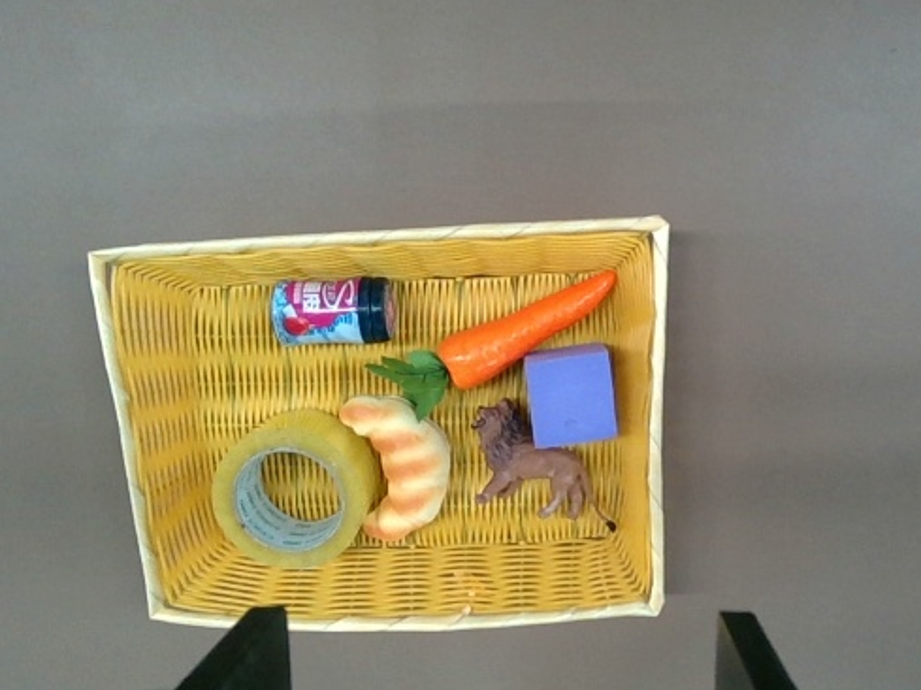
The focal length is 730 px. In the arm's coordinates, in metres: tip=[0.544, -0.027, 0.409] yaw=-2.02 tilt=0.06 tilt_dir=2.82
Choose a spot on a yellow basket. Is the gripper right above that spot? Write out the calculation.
Yellow basket: at (387, 236)
Going straight down, the gripper lands at: (534, 356)
Gap right in the image ≈ -0.096 m
Gap up in the image ≈ 0.085 m
Image right, in the arm's axes = (cos(yaw), sin(yaw)) = (cos(-2.02), sin(-2.02)) = (-0.434, -0.901)
Image up, in the arm's axes = (-sin(yaw), cos(yaw)) = (0.901, -0.434)
Move = gap right × image right + gap up × image up = -0.096 × (-0.434, -0.901) + 0.085 × (0.901, -0.434) = (0.118, 0.050) m
Goal = tip + move = (0.544, -0.027) + (0.118, 0.050) = (0.662, 0.023) m
Length of the move = √(0.118² + 0.050²) = 0.128 m
Lined up (within 0.02 m)? 0.128 ≥ 0.02, so no
